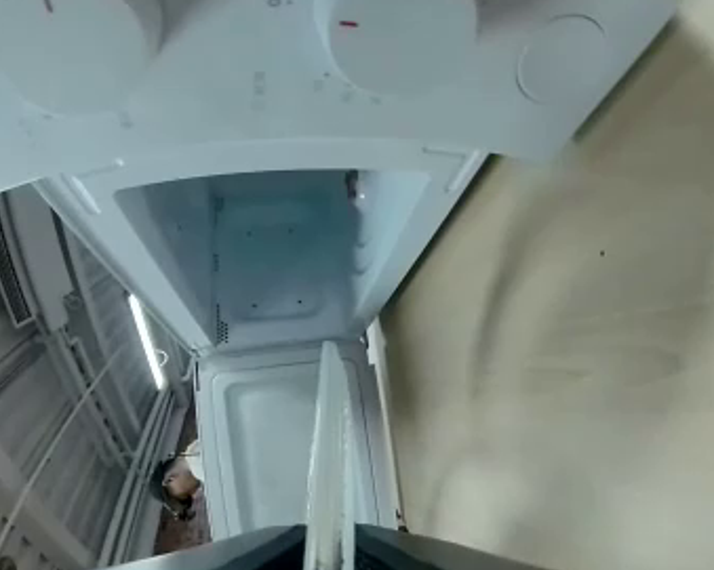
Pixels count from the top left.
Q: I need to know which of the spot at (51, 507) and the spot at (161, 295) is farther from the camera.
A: spot at (51, 507)
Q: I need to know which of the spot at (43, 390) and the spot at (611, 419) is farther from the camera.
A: spot at (43, 390)
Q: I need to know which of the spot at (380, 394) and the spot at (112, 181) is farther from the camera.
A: spot at (380, 394)
